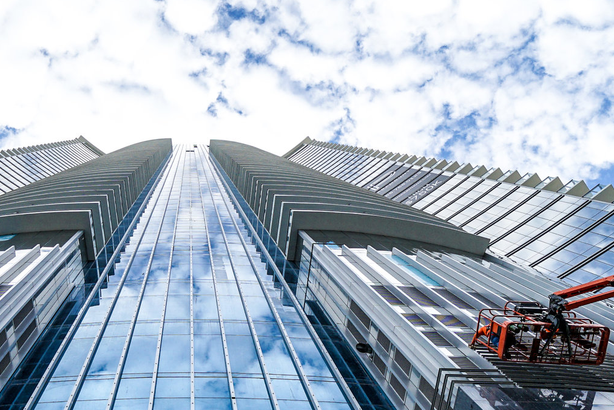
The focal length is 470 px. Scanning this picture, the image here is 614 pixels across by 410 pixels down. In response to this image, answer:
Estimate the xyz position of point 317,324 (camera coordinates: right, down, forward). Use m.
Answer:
(0.01, 5.35, 20.44)

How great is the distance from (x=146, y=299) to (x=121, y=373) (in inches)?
273

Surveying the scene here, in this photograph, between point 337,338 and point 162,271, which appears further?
point 162,271

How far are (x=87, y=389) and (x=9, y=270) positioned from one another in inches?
357

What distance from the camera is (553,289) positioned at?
101 feet

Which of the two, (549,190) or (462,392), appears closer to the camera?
(462,392)

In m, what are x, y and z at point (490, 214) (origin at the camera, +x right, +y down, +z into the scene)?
(16.24, 1.65, 51.66)

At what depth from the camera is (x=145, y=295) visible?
2100 cm

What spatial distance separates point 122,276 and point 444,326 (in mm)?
16022

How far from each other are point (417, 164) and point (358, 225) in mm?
44723

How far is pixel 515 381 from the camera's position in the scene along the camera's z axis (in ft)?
46.4

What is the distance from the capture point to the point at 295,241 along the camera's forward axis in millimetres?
26705

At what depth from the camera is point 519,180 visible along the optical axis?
5503 cm

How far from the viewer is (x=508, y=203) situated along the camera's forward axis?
51.8 m

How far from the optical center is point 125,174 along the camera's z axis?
44476mm

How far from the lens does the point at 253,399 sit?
13.1 metres

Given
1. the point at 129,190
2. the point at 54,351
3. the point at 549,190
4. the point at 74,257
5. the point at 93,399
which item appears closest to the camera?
the point at 93,399

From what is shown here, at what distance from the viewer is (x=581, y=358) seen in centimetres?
1735

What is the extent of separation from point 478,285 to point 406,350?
1009cm

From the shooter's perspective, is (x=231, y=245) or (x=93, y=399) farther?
(x=231, y=245)

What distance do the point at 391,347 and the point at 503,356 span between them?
3.18 m

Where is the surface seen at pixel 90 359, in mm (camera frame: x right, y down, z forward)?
(-7727, 5506, 14619)

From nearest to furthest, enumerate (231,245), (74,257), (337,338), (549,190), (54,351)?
(54,351)
(337,338)
(74,257)
(231,245)
(549,190)
